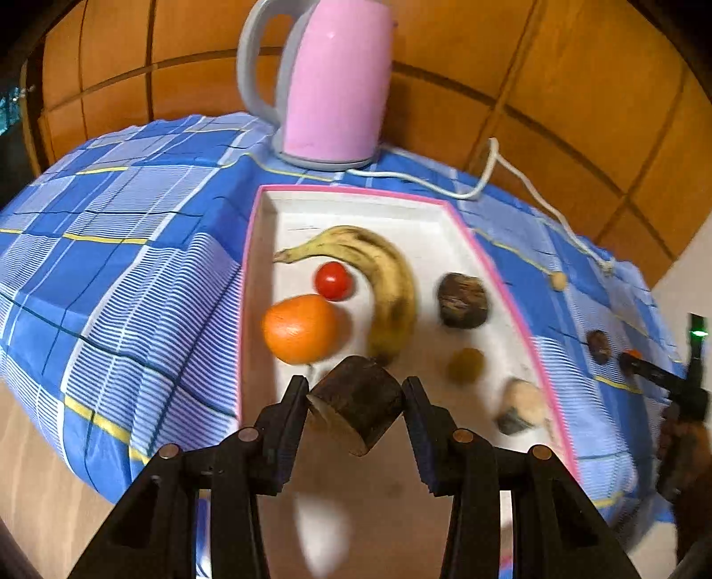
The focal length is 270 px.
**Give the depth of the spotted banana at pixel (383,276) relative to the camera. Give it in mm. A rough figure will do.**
It's 180 mm away.

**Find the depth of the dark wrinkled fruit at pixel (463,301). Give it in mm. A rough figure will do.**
I'd estimate 183 mm.

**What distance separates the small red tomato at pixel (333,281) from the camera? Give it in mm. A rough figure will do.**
About 174 mm.

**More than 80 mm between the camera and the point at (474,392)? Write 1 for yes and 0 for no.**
1

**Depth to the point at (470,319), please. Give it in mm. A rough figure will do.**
That's 184 mm.

